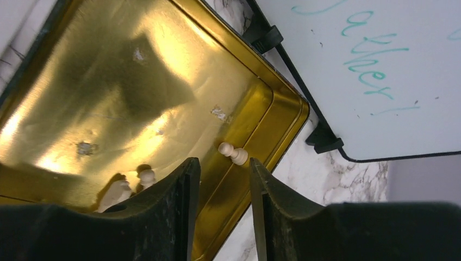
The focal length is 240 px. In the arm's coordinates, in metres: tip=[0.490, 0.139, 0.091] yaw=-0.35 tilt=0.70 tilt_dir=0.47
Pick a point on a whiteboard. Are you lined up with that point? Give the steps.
Whiteboard: pixel (373, 49)
Spot straight below the gripper: (188, 130)
Offset right in the picture: about 0.121 m
Offset up in the picture: about 0.064 m
Picture right, in the arm's axes = (cos(yaw), sin(yaw)) = (cos(-0.35), sin(-0.35)) = (0.939, -0.343)
Picture up, in the arm's axes = (-sin(yaw), cos(yaw)) = (0.343, 0.939)
Move = offset right * picture right + offset up * picture up = 0.121 * (0.939, -0.343) + 0.064 * (0.343, 0.939) = (0.136, 0.019) m
Target = tip + move = (0.490, 0.139) + (0.136, 0.019) = (0.626, 0.158) m
Distance to move = sqrt(0.136^2 + 0.019^2) = 0.137 m
Lined up (within 0.02 m)? 0.137 >= 0.02, so no
